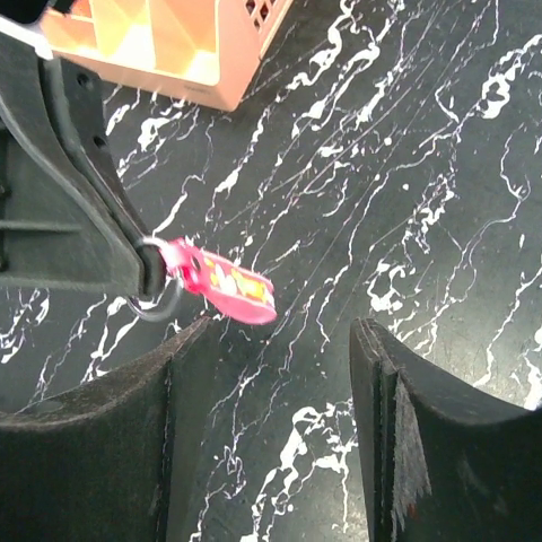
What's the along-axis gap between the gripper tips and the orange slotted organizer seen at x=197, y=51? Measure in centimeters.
41.8
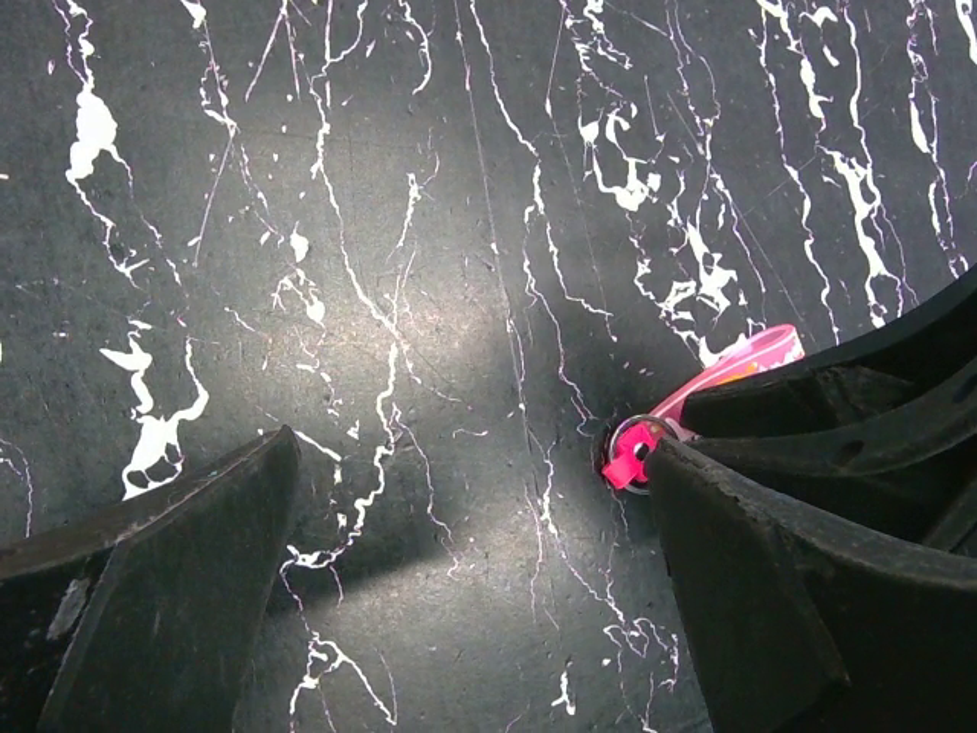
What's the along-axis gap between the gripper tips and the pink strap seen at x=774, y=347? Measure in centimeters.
8.5
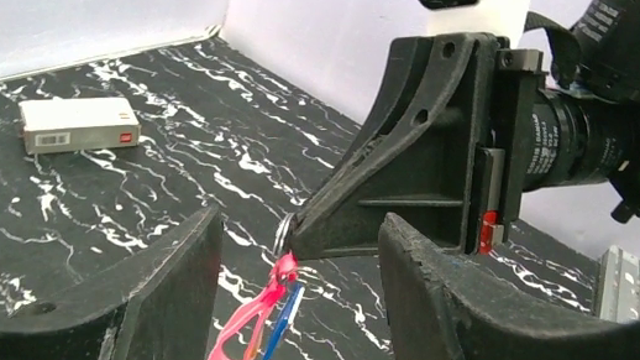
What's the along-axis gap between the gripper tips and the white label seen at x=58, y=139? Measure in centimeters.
26.1
